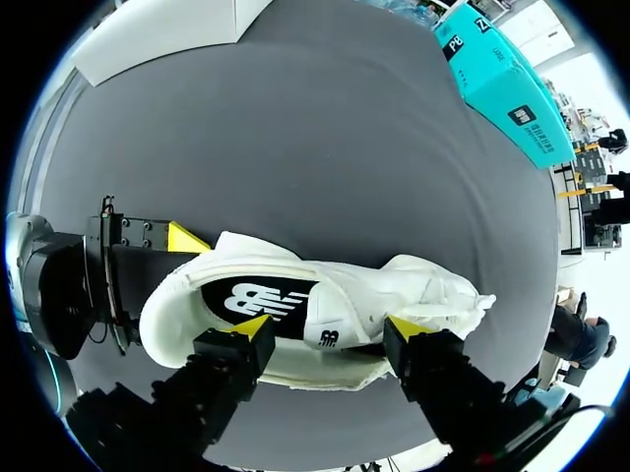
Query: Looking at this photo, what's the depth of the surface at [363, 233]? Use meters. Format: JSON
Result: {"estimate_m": 0.204}
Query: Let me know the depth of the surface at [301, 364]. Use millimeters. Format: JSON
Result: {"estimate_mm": 129}
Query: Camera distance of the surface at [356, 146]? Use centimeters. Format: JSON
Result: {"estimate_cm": 20.4}
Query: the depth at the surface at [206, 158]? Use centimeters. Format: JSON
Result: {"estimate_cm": 16.9}
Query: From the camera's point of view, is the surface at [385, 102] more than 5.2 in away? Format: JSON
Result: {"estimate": true}
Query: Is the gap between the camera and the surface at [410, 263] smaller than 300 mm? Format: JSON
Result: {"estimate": true}
